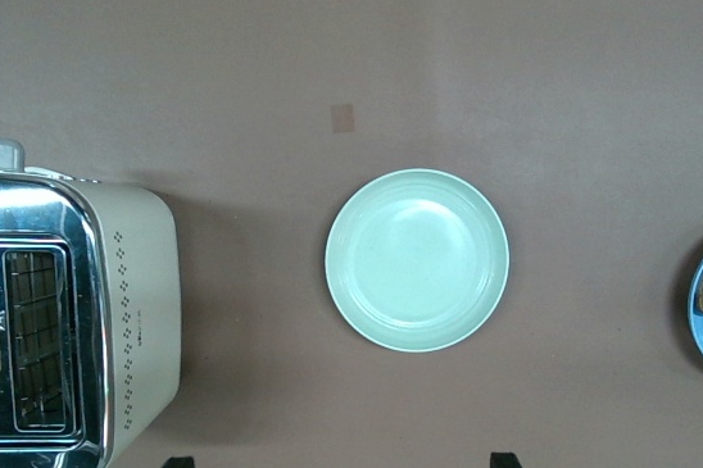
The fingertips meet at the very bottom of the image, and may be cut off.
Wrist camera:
Question: is it lined up with the mint-green plate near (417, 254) within 30 millimetres or not
(a) No
(b) Yes
Answer: a

Question: To point the jaws dead-on at the toaster, how much should they move horizontally and vertically in the end effector's frame?
(a) left 214 millimetres; up 53 millimetres
(b) right 214 millimetres; down 53 millimetres
(c) right 214 millimetres; up 53 millimetres
(d) left 214 millimetres; down 53 millimetres
Answer: a

Question: How far does the hand need to go straight ahead to be even with the toaster?
(a) 203 millimetres
(b) 436 millimetres
(c) 938 millimetres
Answer: a

